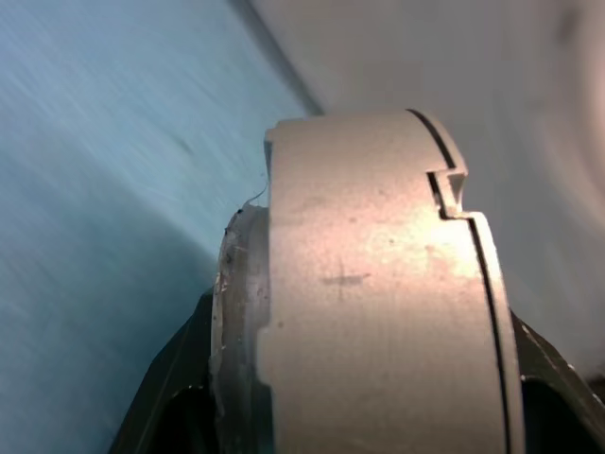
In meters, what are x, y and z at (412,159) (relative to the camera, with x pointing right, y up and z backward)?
(0.020, 0.014, -0.069)

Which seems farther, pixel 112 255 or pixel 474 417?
pixel 112 255

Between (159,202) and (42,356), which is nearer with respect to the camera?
(42,356)

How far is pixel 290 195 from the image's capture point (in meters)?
0.067

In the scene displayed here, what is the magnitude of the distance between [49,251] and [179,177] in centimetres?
5.7

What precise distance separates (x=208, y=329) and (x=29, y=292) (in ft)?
0.158

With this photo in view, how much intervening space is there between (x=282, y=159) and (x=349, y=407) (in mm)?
45

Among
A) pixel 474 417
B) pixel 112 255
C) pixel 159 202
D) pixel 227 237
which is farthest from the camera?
pixel 159 202

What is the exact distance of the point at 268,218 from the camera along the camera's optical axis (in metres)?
0.066

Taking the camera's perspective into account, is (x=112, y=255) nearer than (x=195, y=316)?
No

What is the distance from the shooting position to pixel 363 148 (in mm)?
71

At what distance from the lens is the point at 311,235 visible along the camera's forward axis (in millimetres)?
62

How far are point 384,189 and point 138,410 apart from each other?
57 mm

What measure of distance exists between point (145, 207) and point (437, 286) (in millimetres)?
101

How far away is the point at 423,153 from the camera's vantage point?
70mm

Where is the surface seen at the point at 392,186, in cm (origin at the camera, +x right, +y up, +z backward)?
(1.6, 0.8, -6.6)

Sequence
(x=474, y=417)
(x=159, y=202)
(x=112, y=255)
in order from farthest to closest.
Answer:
(x=159, y=202) → (x=112, y=255) → (x=474, y=417)

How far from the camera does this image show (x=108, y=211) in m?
0.115

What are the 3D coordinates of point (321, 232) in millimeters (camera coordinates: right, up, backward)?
(3, 0, -62)

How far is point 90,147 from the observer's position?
12.0 centimetres

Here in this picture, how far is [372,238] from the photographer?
62 millimetres

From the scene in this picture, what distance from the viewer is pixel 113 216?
115 millimetres
